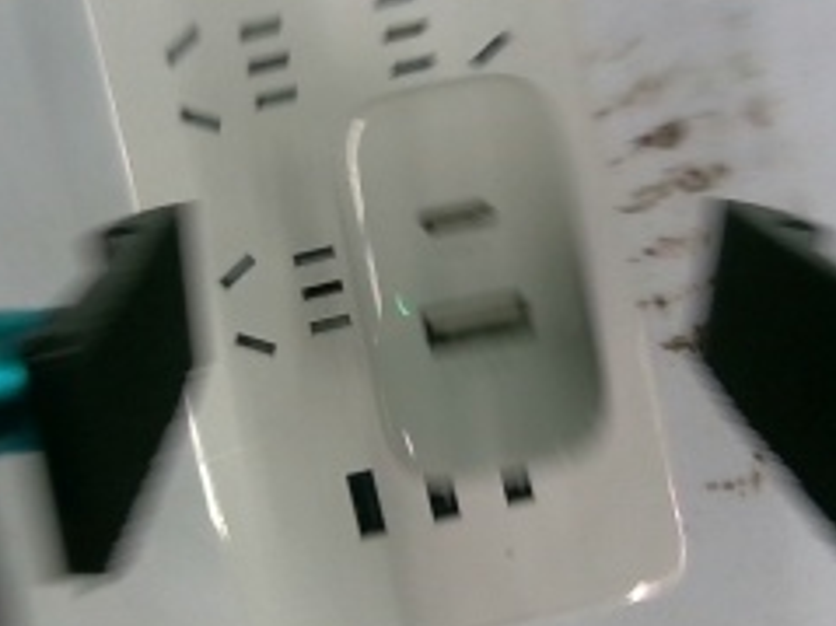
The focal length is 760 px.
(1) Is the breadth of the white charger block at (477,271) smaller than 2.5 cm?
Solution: No.
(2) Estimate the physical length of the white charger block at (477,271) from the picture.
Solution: Around 7.6 cm.
